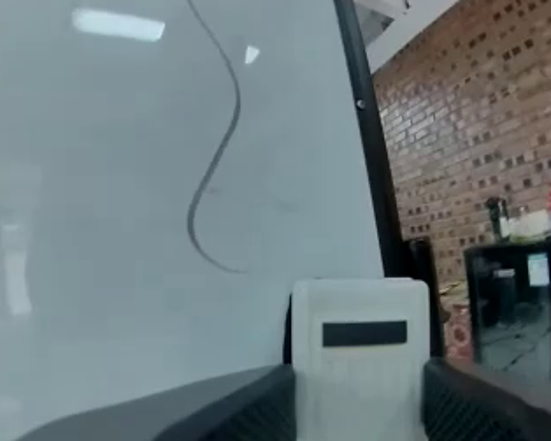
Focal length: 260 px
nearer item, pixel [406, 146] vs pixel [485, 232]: pixel [485, 232]
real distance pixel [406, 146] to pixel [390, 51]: 32.1in
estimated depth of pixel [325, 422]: 3.4in
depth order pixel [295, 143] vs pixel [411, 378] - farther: pixel [295, 143]
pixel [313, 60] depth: 5.8in
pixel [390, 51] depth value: 68.4in
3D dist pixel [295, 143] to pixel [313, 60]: 2.4in
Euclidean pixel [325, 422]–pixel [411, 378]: 1.5in
